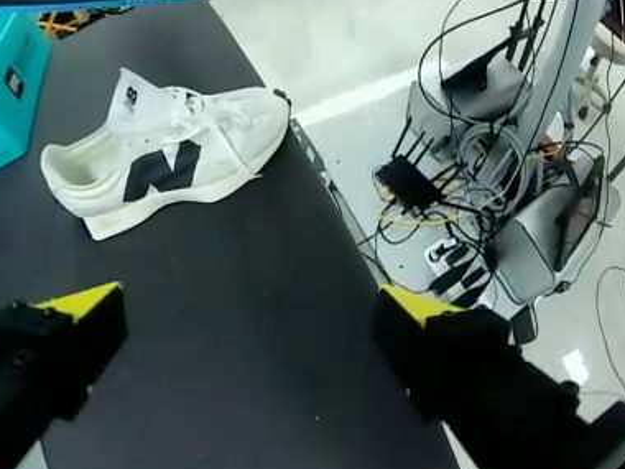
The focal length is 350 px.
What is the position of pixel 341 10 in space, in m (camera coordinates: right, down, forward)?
(0.228, -1.309, 1.763)

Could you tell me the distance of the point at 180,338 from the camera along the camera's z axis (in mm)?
316

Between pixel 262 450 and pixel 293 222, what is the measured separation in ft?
0.76

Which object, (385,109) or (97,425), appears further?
(385,109)

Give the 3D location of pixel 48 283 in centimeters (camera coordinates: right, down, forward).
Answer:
(-31.8, 7.8, 33.8)

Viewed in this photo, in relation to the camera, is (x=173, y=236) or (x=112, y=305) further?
(x=173, y=236)

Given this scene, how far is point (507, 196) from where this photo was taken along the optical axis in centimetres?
95.4

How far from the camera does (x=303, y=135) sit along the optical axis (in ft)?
4.42

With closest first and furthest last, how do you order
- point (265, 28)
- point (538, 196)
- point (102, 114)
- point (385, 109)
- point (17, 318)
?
point (17, 318) < point (102, 114) < point (538, 196) < point (385, 109) < point (265, 28)

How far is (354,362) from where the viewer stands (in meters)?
0.30

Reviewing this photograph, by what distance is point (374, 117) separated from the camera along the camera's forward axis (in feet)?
4.48

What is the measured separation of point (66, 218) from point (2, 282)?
14.5cm

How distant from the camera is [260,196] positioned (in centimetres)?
37.6

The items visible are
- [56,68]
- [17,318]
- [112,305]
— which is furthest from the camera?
[56,68]

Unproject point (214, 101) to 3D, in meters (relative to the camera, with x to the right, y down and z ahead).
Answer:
(-0.106, -0.146, 0.350)

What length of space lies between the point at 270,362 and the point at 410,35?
1.89m

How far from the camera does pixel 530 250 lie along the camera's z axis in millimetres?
785

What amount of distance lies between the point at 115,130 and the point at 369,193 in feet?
2.98

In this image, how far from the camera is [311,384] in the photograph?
29.6cm

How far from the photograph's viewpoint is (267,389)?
11.62 inches

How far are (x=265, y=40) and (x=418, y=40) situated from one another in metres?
0.86

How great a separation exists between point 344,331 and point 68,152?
343 mm

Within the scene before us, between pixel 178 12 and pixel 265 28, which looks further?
pixel 265 28
